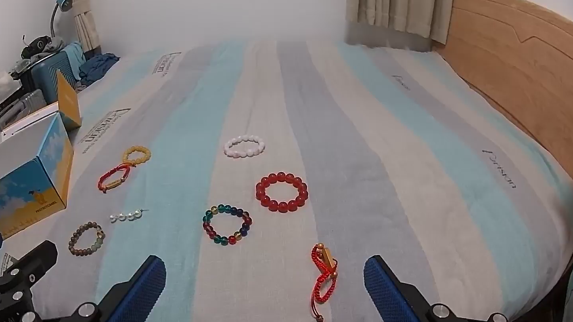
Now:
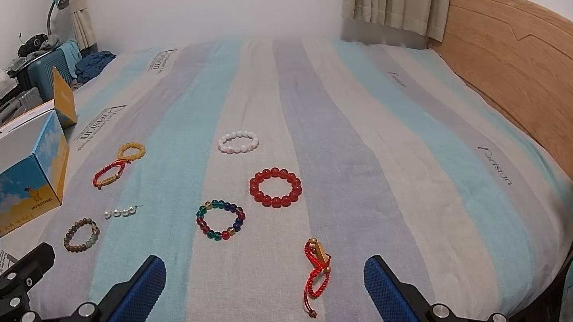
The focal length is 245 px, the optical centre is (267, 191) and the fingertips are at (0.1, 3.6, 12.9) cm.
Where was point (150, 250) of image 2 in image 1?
[154, 253]
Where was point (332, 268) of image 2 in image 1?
[339, 273]
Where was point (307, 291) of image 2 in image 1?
[314, 296]
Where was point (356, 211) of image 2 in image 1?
[362, 216]
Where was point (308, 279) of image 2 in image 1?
[315, 284]
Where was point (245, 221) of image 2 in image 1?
[251, 226]
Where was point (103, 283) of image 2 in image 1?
[109, 287]
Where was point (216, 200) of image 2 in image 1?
[222, 204]
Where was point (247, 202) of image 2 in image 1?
[253, 206]
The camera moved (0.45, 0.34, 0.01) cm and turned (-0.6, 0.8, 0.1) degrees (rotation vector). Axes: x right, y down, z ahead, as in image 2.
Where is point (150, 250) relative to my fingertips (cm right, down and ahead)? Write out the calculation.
Match in image 1: (154, 253)
Lens distortion: too large to triangulate
Depth ≈ 28.4 cm
Right of the camera ≈ -15.1 cm
Down from the camera ≈ 7.6 cm
From the fingertips = (right, down, depth) - fingertips = (-15.1, 7.6, 28.4) - (0.1, 3.6, 12.9) = (-15.2, 4.0, 15.5) cm
If I closed now, would that point be between the fingertips? no
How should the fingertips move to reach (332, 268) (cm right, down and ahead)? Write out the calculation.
Match in image 1: (339, 273)
Lens distortion: small
Corrected for the turn = (339, 273) rotated by (0.6, -0.8, -0.1) degrees = (335, 270)
Shift in x = 335 - 332 = 3 px, too small to triangulate
Depth ≈ 26.9 cm
Right of the camera ≈ 7.5 cm
Down from the camera ≈ 9.0 cm
From the fingertips = (right, down, depth) - fingertips = (7.5, 9.0, 26.9) - (0.1, 3.6, 12.9) = (7.4, 5.4, 14.0) cm
If I closed now, would that point be between the fingertips? no
